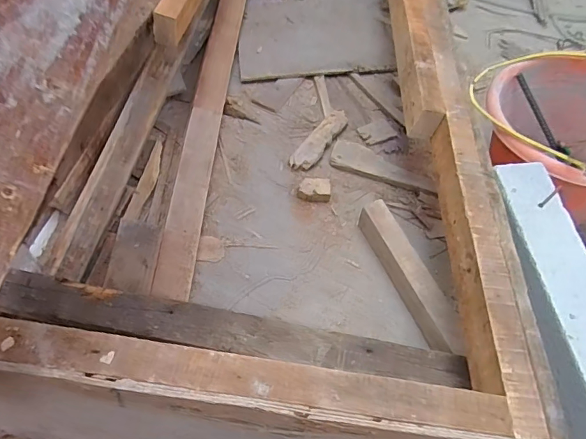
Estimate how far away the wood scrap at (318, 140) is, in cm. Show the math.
Opposite edges: (343, 111), (295, 169)
True span ≈ 14.8 cm
Span in pixels = sqrt((343 - 295)^2 + (169 - 111)^2) = 75 px
Focal length ≈ 450 px
Depth = focal length * true span / span in pixels = 450 * 14.8 / 75 = 88.8 cm
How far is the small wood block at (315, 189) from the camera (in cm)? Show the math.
Opposite edges: (296, 190), (331, 190)
True span ≈ 6.2 cm
Span in pixels = 331 - 296 = 35 px
Depth = focal length * true span / span in pixels = 450 * 6.2 / 35 = 79.7 cm
